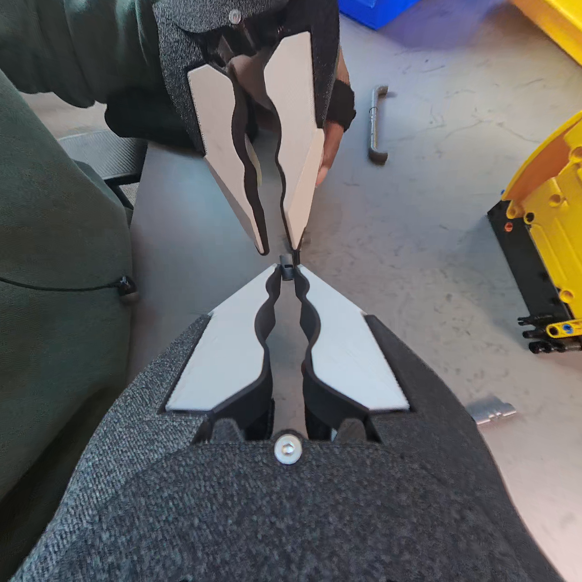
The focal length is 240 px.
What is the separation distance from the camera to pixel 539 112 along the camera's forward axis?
20.8 cm

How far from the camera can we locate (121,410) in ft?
0.206

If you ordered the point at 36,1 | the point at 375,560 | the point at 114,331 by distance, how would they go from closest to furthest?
1. the point at 375,560
2. the point at 114,331
3. the point at 36,1

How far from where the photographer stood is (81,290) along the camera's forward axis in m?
0.158

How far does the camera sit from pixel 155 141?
248mm

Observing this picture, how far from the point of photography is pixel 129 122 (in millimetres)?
249

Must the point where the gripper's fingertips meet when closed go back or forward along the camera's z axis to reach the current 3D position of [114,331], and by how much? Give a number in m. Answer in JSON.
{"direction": "forward", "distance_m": 0.020}

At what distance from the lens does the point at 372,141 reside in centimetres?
21.0

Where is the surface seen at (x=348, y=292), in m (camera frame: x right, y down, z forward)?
(0.042, 0.001, 0.180)

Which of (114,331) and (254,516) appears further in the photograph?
(114,331)

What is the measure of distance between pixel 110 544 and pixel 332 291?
0.094 meters

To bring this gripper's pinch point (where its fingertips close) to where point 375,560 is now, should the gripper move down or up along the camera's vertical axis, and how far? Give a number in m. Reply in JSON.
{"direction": "down", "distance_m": 0.057}

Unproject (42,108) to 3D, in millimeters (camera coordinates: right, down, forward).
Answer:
(-1086, -795, 1066)

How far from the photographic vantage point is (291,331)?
0.176 m

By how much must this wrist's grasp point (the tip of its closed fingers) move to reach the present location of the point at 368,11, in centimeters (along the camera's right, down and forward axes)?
(7.9, -27.2, 9.7)

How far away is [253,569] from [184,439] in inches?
1.11

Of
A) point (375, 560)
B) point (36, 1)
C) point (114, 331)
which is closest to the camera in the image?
point (375, 560)

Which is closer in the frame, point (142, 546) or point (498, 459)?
point (142, 546)

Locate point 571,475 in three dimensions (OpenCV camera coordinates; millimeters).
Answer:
(154, 102, 134)

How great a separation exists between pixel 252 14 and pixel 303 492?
0.181 metres

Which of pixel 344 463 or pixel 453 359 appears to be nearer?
pixel 344 463

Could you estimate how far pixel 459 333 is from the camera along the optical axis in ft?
0.535

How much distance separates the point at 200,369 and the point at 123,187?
0.390m

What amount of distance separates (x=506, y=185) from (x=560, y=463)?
0.189 metres

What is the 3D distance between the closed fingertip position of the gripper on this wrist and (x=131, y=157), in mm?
326

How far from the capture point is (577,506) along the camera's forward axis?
0.427ft

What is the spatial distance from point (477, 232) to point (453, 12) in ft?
0.865
